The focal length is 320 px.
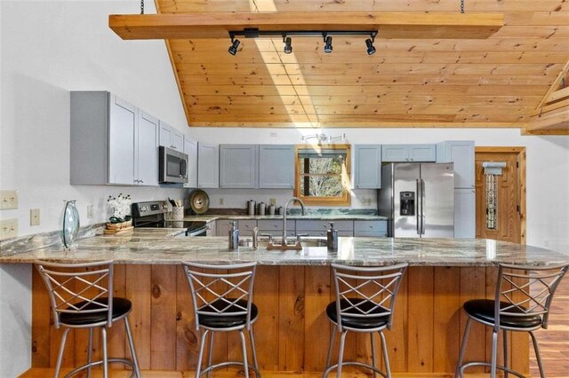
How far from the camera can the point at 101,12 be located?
2967 millimetres

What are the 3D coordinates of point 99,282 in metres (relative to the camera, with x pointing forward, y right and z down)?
(2.22, -1.28, 0.65)

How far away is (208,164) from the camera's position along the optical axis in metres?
5.08

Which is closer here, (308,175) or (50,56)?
(50,56)

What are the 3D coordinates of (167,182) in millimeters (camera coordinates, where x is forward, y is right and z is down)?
(3697, -1345, -77)

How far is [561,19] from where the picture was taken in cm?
401

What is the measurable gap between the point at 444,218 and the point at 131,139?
418 cm

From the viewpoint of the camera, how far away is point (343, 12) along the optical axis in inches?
81.4

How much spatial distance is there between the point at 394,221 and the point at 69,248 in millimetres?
3924

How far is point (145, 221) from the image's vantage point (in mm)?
3914

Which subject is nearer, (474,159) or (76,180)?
(76,180)

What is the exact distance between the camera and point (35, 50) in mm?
2279

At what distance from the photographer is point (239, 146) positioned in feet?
17.2

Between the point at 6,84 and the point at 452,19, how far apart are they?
2881mm

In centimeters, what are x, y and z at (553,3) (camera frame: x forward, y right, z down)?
(388, 325, -225)

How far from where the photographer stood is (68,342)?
7.34 feet

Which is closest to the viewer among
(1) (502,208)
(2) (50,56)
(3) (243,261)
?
(3) (243,261)

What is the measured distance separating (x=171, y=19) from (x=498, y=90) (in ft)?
16.1

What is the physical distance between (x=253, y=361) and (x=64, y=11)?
9.74 ft

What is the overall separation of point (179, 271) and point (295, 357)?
1.00 metres

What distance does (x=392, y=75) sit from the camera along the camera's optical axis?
472cm

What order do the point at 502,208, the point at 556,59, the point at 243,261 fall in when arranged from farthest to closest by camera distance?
1. the point at 502,208
2. the point at 556,59
3. the point at 243,261

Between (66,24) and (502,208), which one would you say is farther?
(502,208)
